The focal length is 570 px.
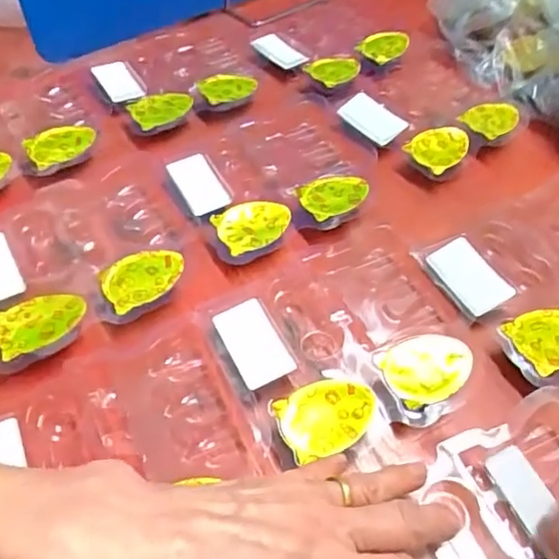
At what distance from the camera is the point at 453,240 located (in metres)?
0.39

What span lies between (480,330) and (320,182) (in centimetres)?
15.9

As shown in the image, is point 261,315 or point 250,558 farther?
point 261,315

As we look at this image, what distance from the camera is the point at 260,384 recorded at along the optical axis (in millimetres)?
322

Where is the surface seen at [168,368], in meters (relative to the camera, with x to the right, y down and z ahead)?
(-0.065, 0.052, 0.333)

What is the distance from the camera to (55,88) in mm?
520

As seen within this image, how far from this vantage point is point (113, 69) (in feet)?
1.70

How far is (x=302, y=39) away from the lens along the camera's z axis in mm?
610

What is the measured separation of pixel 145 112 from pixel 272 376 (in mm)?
268

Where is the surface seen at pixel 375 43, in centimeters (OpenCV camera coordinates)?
(9.4, -23.1, 56.0)

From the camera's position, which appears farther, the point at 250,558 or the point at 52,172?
the point at 52,172

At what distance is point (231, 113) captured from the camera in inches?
19.50

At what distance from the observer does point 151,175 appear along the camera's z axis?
1.452ft

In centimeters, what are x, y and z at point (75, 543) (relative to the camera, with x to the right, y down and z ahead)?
(-6.4, 8.3, 18.0)

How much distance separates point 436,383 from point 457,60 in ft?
1.24

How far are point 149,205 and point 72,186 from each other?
0.06 meters

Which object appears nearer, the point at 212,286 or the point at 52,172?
the point at 212,286

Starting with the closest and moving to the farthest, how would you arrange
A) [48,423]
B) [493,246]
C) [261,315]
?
1. [48,423]
2. [261,315]
3. [493,246]

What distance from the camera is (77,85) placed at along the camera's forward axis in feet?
1.71

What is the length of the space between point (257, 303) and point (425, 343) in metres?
0.10

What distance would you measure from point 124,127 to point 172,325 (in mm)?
241

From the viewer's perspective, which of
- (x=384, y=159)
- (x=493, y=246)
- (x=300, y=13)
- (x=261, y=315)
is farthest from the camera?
(x=300, y=13)

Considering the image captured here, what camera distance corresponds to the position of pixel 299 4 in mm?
665
